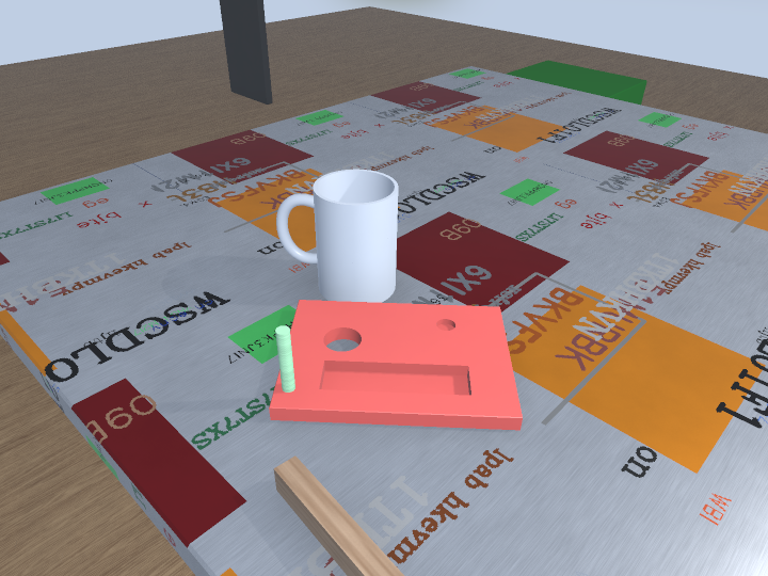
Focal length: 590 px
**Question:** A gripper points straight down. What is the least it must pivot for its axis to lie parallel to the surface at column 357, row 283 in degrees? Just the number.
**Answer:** 0

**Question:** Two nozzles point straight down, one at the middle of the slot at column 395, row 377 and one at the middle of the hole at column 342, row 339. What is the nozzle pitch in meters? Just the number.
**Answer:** 0.06

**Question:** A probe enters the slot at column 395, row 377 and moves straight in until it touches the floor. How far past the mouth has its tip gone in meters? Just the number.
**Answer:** 0.01

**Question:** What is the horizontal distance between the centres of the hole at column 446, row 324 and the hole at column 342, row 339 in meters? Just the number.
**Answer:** 0.08

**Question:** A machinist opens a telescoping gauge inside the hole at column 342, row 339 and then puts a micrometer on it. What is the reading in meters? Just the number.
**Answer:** 0.03

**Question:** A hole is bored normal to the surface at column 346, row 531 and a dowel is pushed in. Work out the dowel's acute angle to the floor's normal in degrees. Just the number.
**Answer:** 0

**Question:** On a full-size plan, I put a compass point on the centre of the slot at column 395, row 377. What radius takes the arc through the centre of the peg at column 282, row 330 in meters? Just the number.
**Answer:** 0.08

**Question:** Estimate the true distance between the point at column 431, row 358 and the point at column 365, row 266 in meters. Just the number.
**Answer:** 0.10

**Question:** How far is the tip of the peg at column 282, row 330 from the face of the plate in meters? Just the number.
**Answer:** 0.05

